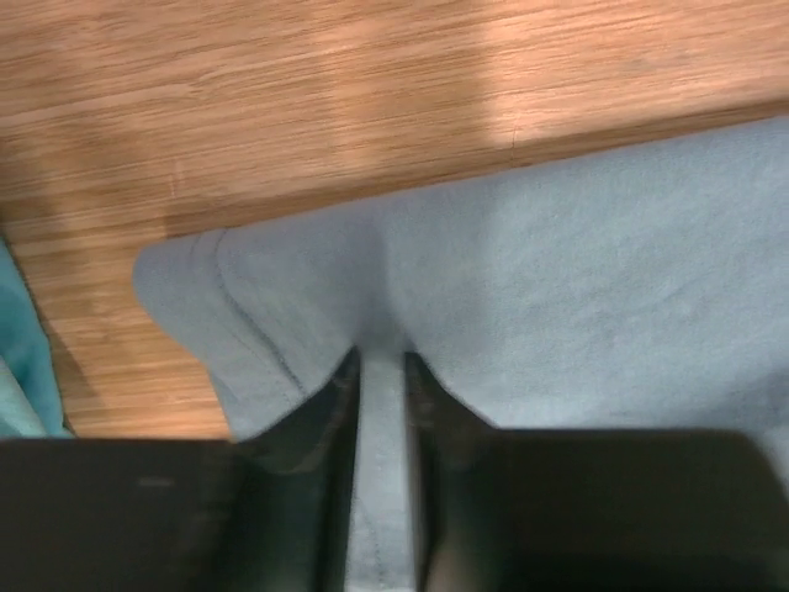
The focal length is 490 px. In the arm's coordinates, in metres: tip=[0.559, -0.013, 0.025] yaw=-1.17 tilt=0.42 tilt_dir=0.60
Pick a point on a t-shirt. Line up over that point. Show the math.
T-shirt: pixel (592, 284)
Going straight down, the gripper lands at: (386, 350)
Gap right in the image ≈ 0.058 m
Gap up in the image ≈ 0.025 m
Image right, in the arm's axes = (cos(yaw), sin(yaw)) = (cos(-1.17), sin(-1.17)) = (0.390, -0.921)
Image up, in the arm's axes = (-sin(yaw), cos(yaw)) = (0.921, 0.390)
Move = gap right × image right + gap up × image up = 0.058 × (0.390, -0.921) + 0.025 × (0.921, 0.390) = (0.046, -0.044) m
Target = tip + move = (0.559, -0.013) + (0.046, -0.044) = (0.605, -0.057) m
Distance to move = √(0.046² + (-0.044)²) = 0.064 m
Lined up before moving (within 0.02 m)? 0.064 ≥ 0.02, so no
